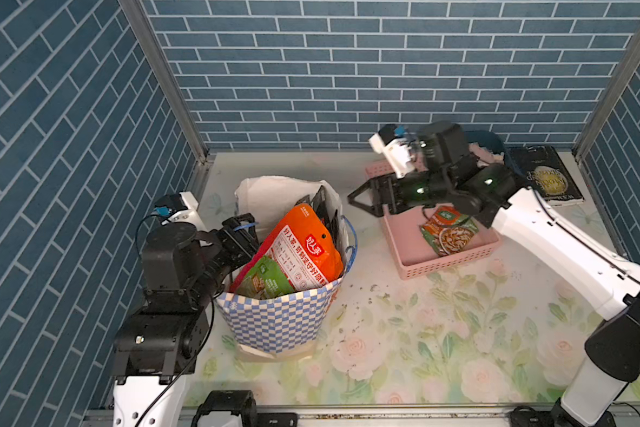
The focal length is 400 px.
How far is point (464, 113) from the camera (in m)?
1.162
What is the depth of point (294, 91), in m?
1.103
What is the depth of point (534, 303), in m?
0.928
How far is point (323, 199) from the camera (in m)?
0.822
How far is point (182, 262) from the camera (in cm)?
47.1
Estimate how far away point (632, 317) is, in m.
0.427
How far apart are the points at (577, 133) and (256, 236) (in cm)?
104.3
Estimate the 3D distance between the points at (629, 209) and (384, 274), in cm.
66.8
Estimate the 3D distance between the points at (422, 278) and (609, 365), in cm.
50.4
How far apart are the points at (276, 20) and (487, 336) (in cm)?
87.8
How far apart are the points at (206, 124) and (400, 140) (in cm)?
76.7
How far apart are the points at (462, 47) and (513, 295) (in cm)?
62.0
